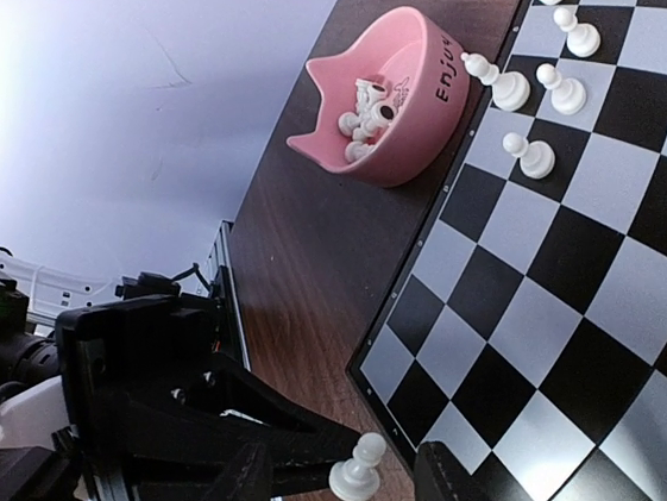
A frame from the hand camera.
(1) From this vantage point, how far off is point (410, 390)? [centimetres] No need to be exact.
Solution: 19 centimetres
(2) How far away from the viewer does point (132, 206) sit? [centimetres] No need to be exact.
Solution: 63 centimetres
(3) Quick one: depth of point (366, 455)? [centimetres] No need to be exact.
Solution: 11 centimetres
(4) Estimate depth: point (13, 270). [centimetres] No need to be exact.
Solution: 35 centimetres
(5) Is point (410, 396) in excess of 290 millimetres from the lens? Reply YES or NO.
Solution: NO
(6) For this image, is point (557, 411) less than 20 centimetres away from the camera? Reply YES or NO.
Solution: YES
